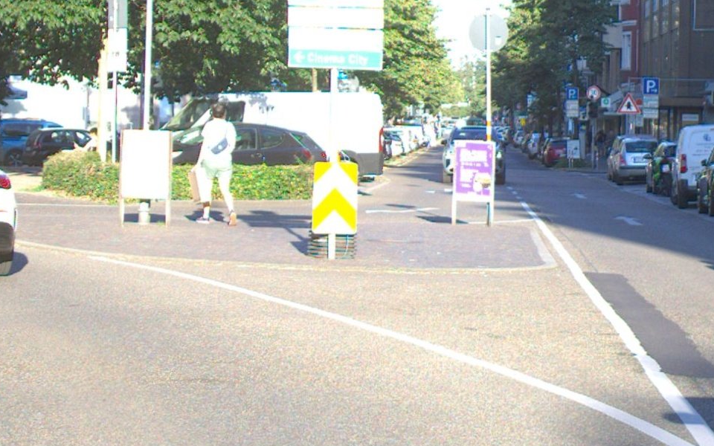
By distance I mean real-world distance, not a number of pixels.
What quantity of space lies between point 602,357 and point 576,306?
15.4ft

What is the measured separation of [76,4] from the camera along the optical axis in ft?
160

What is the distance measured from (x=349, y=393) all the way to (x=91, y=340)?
3653mm

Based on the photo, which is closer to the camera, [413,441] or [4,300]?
[413,441]

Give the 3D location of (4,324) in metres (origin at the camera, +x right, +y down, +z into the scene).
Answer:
(-2.63, 0.75, 19.05)

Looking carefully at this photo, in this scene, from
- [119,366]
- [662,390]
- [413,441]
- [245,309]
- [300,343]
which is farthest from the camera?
[245,309]

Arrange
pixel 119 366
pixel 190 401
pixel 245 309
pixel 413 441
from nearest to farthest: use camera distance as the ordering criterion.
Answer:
pixel 413 441 → pixel 190 401 → pixel 119 366 → pixel 245 309

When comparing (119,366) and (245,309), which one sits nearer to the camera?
(119,366)

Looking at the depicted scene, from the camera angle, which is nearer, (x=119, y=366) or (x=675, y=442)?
(x=675, y=442)

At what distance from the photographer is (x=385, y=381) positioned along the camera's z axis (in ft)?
50.2

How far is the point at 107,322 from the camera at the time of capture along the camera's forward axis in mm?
19182

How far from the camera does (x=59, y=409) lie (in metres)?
13.6

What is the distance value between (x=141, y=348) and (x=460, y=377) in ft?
8.92

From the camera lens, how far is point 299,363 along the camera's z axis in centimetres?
1627

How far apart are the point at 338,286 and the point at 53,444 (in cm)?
1131

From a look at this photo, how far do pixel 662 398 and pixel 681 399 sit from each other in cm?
12

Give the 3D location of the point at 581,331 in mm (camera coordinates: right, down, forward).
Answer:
(1696, 816, 19170)

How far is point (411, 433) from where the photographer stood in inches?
501

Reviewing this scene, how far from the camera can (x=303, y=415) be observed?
13386 mm

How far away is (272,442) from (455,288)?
11.8 metres

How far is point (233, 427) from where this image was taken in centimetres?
1293

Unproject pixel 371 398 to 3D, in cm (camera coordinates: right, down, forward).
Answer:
(8, 98, 1431)

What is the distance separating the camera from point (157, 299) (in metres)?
21.7
